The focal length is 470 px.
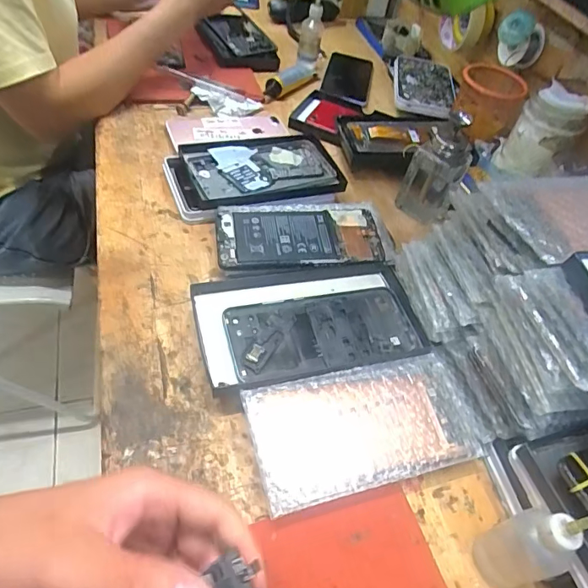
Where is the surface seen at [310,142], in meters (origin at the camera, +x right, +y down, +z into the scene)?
(0.020, -0.186, 0.578)

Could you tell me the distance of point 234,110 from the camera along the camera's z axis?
0.636m

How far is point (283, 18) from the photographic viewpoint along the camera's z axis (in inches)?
31.58

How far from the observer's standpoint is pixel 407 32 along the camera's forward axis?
31.28 inches

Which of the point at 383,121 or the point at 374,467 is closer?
the point at 374,467

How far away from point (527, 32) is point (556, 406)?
488 mm

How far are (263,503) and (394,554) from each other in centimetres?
9.5

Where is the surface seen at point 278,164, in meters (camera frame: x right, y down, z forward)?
(-0.018, -0.151, 0.549)

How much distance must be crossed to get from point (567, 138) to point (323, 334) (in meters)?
0.373

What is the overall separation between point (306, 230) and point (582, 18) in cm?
36.5

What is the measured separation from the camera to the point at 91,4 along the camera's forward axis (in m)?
0.743

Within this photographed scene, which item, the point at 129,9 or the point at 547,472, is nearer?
the point at 547,472

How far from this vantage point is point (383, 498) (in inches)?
13.33

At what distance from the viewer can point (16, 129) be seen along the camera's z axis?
57.7cm

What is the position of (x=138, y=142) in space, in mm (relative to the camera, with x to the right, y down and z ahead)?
(-188, -183, 571)

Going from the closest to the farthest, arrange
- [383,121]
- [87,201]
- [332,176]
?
[332,176] → [383,121] → [87,201]

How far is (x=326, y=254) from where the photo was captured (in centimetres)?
45.5

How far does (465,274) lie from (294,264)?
154 millimetres

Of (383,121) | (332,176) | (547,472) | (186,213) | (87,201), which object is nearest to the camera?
(547,472)

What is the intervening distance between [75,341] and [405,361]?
3.448ft

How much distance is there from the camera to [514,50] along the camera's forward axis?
59.0cm

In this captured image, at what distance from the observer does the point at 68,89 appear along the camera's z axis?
52.7cm
